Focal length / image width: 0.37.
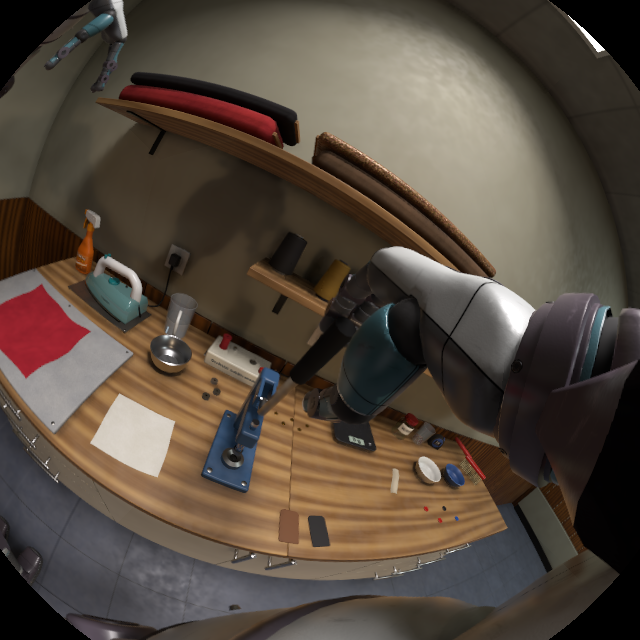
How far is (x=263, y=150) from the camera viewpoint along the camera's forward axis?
38.7 cm

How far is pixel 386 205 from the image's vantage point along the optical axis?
460 millimetres

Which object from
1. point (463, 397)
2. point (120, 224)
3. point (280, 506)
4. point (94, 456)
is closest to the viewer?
point (463, 397)

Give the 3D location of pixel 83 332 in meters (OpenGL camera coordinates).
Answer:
(-0.617, -0.033, -0.398)

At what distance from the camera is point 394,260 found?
121mm

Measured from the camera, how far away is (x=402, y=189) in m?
0.443

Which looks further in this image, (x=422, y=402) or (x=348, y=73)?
(x=422, y=402)

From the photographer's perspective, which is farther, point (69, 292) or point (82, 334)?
point (69, 292)

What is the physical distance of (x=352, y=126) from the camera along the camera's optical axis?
0.567m

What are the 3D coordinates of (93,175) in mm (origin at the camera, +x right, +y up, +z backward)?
(-939, 599, -521)

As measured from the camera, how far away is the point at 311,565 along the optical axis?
45.5cm

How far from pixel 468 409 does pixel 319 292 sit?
1.799 feet

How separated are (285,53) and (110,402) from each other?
3.774 ft

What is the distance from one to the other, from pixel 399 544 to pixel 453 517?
0.327 metres

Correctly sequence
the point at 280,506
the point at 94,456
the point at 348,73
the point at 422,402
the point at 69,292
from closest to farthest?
the point at 94,456 < the point at 280,506 < the point at 69,292 < the point at 348,73 < the point at 422,402

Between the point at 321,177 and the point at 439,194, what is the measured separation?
48.6cm

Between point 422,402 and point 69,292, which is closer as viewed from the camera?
point 69,292

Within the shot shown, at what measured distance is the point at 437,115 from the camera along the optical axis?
21.20 inches

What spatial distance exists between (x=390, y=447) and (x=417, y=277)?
0.872 meters

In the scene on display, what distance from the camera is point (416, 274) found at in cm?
9.9

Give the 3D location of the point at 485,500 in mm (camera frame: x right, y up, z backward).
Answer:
(768, -838, -678)

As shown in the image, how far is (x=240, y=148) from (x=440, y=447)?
1.350 metres

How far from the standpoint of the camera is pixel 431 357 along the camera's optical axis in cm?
8.0
